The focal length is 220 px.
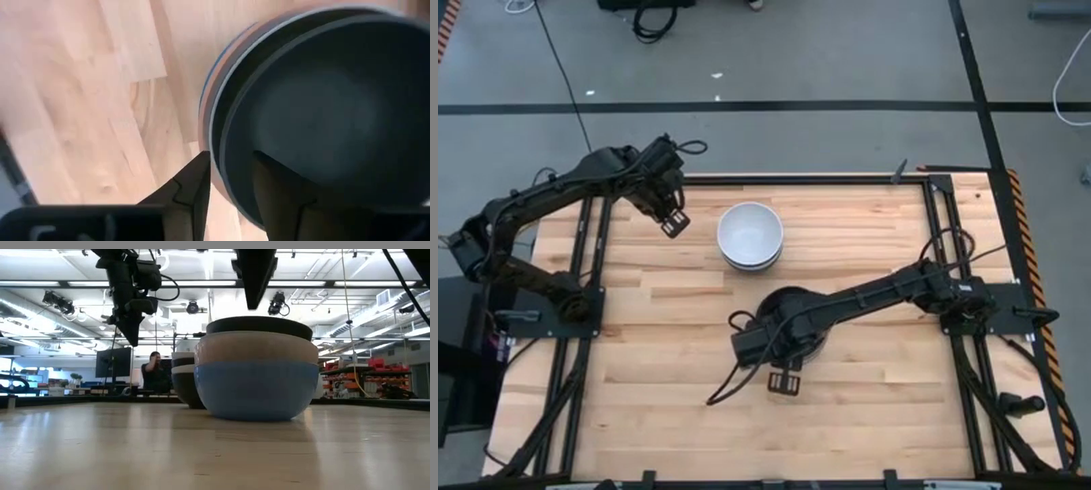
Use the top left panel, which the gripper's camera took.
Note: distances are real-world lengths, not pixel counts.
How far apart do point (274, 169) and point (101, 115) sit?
212 millimetres

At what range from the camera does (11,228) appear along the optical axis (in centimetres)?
3.6

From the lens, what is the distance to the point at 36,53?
0.708 ft

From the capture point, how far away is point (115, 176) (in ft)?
0.848

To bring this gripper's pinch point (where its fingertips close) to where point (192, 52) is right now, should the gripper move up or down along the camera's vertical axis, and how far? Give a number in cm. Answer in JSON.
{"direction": "up", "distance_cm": 9.0}

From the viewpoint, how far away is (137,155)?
0.252 metres

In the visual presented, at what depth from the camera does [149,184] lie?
0.263m

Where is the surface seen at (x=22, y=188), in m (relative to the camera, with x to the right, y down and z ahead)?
(-0.225, 0.078, 0.256)

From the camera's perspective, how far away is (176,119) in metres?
0.241

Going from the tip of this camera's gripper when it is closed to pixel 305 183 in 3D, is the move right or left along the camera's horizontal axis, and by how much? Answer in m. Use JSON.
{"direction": "right", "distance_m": 0.020}

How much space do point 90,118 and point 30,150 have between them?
82 millimetres

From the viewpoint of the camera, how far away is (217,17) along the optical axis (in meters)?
0.213

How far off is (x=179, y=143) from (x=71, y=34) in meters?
0.153

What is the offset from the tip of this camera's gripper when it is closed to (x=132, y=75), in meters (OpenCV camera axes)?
(-0.094, -0.067, 0.117)

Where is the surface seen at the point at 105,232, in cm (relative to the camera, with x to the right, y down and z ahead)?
(-1.8, 1.9, 3.7)

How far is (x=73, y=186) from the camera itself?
0.260m

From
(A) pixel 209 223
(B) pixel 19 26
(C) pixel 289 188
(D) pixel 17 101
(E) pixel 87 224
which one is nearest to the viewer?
(E) pixel 87 224

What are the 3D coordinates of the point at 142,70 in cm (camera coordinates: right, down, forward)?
(-7.3, -5.3, 22.5)

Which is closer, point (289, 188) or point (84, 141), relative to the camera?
point (289, 188)

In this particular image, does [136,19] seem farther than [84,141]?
No

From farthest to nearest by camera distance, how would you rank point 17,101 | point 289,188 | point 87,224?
1. point 17,101
2. point 289,188
3. point 87,224

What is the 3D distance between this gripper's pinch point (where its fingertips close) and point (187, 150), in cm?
15.0

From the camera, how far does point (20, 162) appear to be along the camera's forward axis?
0.248 meters

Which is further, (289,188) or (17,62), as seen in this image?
(17,62)

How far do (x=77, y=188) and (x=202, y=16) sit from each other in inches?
9.57

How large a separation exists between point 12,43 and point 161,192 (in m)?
0.253

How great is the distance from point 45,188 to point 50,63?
0.150 metres
